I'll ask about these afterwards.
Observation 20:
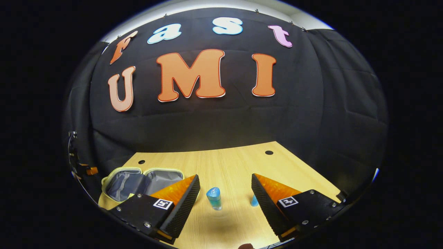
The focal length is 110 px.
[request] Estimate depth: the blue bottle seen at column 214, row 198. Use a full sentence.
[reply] The blue bottle seen at column 214, row 198 is at a depth of 0.245 metres.
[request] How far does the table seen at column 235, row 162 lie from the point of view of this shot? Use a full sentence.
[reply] Looking through the camera, the table seen at column 235, row 162 is about 0.586 metres away.
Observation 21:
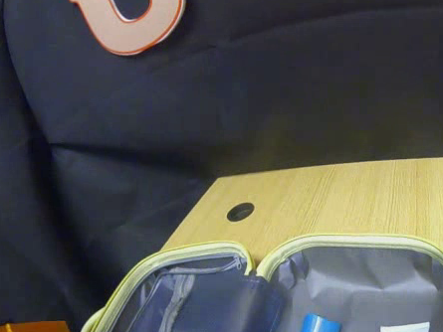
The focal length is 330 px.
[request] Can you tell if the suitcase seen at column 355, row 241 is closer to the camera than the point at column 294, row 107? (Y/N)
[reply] Y
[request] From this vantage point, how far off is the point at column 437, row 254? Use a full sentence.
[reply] The camera sees the point at column 437, row 254 at a depth of 0.240 metres.
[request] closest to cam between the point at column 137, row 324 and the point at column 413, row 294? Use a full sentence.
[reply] For the point at column 137, row 324 versus the point at column 413, row 294, closer to the camera is the point at column 413, row 294.
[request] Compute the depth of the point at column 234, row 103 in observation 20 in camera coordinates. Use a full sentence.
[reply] The camera sees the point at column 234, row 103 in observation 20 at a depth of 0.610 metres.
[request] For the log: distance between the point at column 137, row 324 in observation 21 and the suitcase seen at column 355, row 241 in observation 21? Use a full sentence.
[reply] The Euclidean distance from the point at column 137, row 324 in observation 21 to the suitcase seen at column 355, row 241 in observation 21 measures 0.309 metres.
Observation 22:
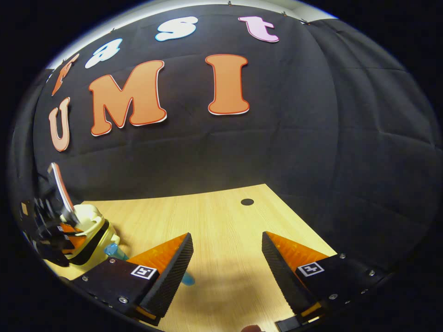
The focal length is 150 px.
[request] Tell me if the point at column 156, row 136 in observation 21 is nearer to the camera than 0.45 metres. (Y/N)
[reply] N
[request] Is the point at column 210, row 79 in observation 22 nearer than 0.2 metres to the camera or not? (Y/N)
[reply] N
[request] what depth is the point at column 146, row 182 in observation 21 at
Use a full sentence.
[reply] The point at column 146, row 182 in observation 21 lies at roughly 0.791 metres from the camera.
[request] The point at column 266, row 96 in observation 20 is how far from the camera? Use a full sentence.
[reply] The photo places the point at column 266, row 96 in observation 20 at a depth of 0.618 metres.
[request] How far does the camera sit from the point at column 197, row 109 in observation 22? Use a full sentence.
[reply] The photo places the point at column 197, row 109 in observation 22 at a depth of 0.524 metres.
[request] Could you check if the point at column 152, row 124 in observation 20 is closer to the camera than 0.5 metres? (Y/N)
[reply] N
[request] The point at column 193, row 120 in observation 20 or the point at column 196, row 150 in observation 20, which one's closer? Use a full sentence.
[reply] Depth-wise, of the point at column 196, row 150 in observation 20 and the point at column 193, row 120 in observation 20, the nearer is the point at column 193, row 120 in observation 20.
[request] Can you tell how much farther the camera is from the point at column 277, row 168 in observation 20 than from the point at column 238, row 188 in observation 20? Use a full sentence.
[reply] Along the depth axis, the point at column 277, row 168 in observation 20 lies beyond the point at column 238, row 188 in observation 20 by 0.094 metres.
